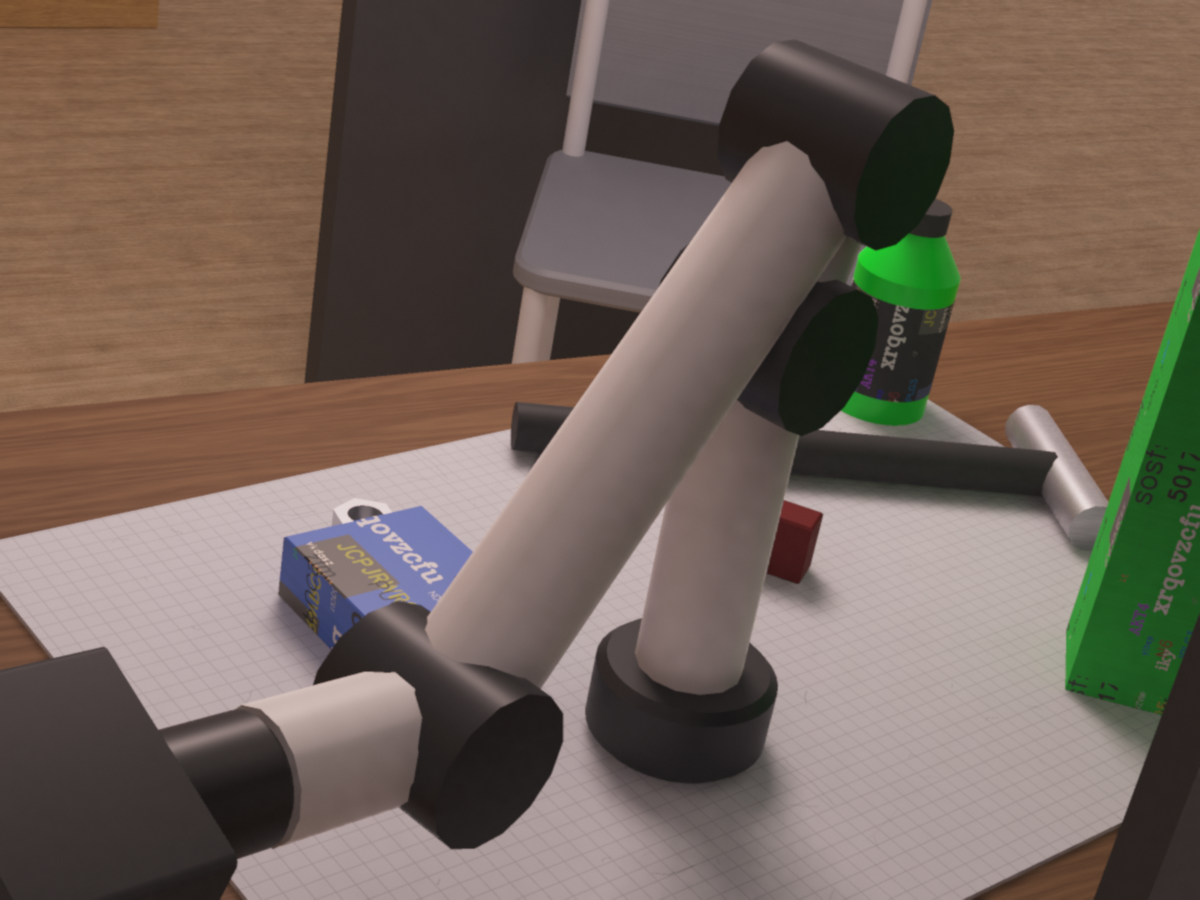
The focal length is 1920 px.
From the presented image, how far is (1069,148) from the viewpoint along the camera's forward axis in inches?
172.97

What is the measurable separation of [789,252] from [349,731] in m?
0.22

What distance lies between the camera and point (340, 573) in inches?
31.34

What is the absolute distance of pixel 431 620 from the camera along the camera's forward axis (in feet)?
2.04

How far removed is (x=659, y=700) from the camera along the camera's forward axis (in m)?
0.75

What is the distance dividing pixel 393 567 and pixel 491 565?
7.65 inches

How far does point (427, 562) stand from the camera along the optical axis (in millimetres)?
814

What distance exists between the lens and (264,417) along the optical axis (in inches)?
38.24

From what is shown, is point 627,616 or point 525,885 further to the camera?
point 627,616

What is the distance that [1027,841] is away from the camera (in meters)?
0.76

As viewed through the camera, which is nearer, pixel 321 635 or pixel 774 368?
pixel 774 368

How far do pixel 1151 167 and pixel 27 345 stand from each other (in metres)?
2.69

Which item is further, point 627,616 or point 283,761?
point 627,616

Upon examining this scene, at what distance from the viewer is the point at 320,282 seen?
251.3 cm

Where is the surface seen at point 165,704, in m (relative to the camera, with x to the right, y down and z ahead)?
(-0.170, 0.100, 0.750)

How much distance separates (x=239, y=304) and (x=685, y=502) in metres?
2.33

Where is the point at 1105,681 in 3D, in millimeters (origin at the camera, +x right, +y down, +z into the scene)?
(226, 104, 857)
